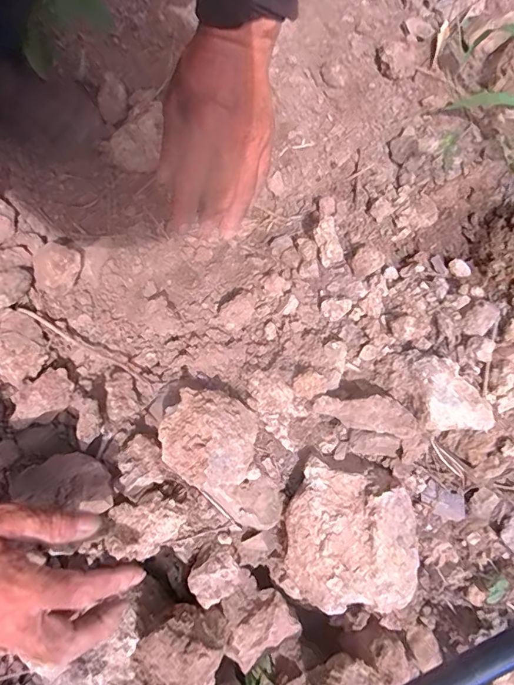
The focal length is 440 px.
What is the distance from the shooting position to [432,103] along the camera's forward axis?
0.589 m

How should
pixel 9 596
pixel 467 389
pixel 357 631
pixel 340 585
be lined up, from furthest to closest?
pixel 357 631 > pixel 467 389 > pixel 340 585 > pixel 9 596

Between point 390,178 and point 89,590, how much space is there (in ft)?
1.681

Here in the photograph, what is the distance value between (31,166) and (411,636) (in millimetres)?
772

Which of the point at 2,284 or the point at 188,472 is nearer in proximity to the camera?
the point at 188,472

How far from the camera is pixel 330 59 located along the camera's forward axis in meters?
0.592

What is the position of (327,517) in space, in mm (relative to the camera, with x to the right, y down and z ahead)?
(63, 156, 392)

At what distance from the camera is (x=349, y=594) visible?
386 millimetres

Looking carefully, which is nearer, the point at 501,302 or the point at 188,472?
the point at 188,472

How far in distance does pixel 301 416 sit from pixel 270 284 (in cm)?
14.3

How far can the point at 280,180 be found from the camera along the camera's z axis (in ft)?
1.773

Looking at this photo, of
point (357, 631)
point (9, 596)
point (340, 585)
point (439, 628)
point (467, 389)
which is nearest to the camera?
point (9, 596)

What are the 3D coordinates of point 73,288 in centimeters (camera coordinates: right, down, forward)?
(-20.2, -6.0, 48.4)

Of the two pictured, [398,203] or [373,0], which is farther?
[373,0]

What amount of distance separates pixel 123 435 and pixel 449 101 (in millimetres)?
591

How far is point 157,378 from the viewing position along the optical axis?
44.8cm

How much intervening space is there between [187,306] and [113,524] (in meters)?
0.226

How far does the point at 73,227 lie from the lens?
505 millimetres

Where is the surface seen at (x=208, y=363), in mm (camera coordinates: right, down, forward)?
(-49, 22, 446)

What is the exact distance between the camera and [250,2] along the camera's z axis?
300 millimetres

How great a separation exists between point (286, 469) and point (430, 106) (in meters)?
0.509

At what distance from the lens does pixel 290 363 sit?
451mm

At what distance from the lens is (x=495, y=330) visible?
45.7cm
